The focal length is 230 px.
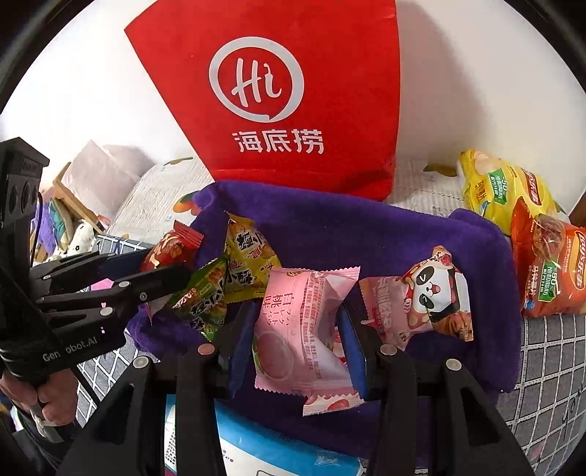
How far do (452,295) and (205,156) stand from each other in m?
0.285

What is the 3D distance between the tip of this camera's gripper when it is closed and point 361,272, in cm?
9.6

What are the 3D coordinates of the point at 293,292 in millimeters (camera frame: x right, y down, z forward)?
(-2, 20, 107)

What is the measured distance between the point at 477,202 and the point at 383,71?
172mm

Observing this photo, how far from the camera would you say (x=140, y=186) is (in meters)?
0.394

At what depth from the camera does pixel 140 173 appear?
1.483ft

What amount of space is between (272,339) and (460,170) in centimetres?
29.5

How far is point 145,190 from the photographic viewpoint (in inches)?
14.93

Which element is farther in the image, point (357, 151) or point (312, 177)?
point (312, 177)

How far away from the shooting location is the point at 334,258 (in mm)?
217

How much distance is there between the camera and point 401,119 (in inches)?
9.51

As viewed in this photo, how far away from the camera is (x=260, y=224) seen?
25.2 centimetres

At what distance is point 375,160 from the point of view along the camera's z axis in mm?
184

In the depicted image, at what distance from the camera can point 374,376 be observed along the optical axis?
0.066m

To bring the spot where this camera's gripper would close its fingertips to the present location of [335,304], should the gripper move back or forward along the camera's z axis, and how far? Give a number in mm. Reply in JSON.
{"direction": "back", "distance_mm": 22}

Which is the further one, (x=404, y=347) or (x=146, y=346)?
(x=146, y=346)

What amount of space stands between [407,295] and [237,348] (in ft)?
0.398

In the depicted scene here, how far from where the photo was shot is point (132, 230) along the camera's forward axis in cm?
31.9

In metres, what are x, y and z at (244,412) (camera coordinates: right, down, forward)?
(-0.039, 0.118, 0.129)

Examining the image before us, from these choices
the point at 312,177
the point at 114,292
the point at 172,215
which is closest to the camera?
the point at 114,292

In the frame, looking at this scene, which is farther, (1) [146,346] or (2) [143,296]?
(1) [146,346]

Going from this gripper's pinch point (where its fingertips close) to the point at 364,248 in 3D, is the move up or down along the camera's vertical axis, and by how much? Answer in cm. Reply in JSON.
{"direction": "up", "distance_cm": 3.7}

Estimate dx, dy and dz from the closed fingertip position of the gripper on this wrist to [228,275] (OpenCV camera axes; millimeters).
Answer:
(-64, -13, 69)

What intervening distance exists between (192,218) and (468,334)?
0.341 meters

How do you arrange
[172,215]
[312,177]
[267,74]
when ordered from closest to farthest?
[267,74] → [312,177] → [172,215]

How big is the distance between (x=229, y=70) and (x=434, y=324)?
247 millimetres

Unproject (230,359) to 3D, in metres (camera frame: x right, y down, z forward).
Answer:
(-0.024, 0.040, 0.072)
